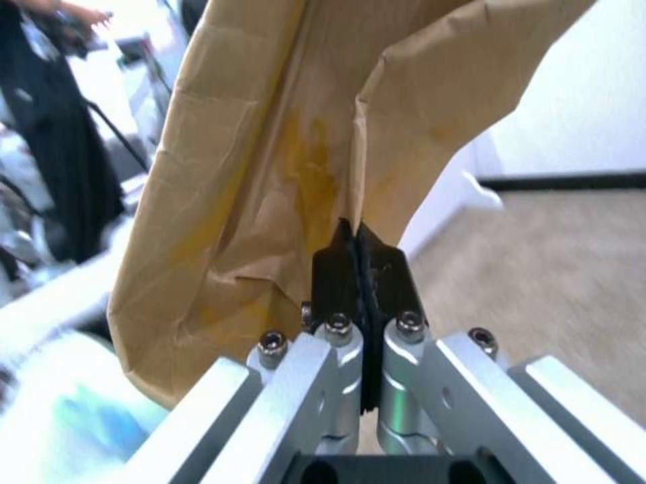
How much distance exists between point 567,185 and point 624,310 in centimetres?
52.3

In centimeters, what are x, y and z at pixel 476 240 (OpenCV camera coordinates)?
(49.5, -0.4, 105.8)

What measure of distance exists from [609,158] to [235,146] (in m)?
1.269

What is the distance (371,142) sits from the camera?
0.144 meters

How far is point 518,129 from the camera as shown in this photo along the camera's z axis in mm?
1161

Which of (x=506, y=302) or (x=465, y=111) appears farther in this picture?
(x=506, y=302)

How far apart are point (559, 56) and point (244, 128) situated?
1.237m

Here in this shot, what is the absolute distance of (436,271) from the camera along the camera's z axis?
3.281ft

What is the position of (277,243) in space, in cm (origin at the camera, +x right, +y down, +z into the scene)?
(-2.2, 0.0, 15.9)

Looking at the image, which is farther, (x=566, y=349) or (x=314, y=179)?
(x=566, y=349)

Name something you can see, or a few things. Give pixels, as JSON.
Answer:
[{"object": "bag", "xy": [269, 175]}]

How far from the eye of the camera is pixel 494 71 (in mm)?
141

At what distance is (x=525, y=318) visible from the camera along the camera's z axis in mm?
749

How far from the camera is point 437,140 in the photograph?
0.153 metres

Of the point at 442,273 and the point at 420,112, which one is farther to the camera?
the point at 442,273

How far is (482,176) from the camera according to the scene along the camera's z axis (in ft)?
4.294

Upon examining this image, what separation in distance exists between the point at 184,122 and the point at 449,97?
0.111 m

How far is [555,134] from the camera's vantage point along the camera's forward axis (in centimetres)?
108.4
